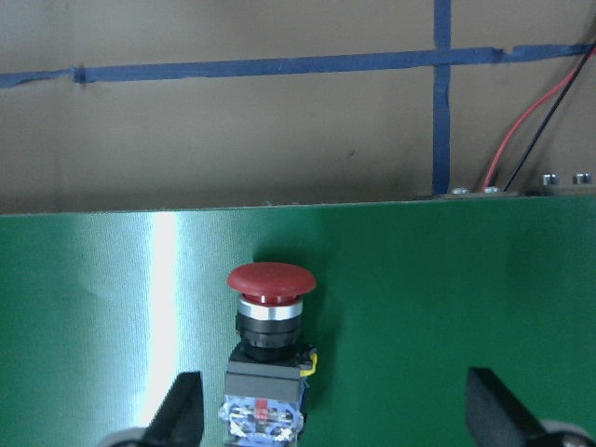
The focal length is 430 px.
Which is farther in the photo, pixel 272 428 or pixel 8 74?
pixel 8 74

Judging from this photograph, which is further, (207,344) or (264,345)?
(207,344)

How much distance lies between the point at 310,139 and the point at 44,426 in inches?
8.62

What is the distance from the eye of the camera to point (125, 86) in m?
0.282

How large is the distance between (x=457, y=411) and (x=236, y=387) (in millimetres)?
105

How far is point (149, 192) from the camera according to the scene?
28.6 cm

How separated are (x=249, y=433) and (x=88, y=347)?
98 millimetres

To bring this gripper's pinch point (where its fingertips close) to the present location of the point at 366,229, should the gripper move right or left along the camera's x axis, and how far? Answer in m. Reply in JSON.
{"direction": "right", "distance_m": 0.020}

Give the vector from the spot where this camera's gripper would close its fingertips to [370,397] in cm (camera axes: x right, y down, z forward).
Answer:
(2.2, 2.5, 4.8)

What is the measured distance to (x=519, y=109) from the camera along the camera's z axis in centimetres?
25.7

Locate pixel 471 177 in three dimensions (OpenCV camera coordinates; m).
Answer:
(0.105, -0.029, 0.263)

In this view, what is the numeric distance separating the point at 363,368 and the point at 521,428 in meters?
0.103

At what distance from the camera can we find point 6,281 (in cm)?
22.8

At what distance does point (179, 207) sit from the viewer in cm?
28.4

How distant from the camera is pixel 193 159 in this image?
0.281 m

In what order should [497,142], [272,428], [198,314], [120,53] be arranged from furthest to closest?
1. [120,53]
2. [497,142]
3. [198,314]
4. [272,428]

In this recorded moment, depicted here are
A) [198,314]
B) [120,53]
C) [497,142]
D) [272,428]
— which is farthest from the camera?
[120,53]

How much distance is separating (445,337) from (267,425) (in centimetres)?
9.1

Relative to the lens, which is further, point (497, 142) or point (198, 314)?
point (497, 142)

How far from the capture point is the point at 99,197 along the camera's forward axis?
0.289m

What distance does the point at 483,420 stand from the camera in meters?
0.132

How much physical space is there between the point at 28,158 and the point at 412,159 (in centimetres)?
25.5

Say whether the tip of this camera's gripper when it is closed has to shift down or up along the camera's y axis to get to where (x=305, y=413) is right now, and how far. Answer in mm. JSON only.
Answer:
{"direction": "down", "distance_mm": 31}

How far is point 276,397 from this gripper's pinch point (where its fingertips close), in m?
0.035

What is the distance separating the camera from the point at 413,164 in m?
0.266

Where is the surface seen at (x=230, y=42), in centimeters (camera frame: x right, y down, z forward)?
(-4.3, -11.5, 27.2)

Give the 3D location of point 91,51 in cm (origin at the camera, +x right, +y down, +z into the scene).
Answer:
(-13.6, -11.4, 28.2)
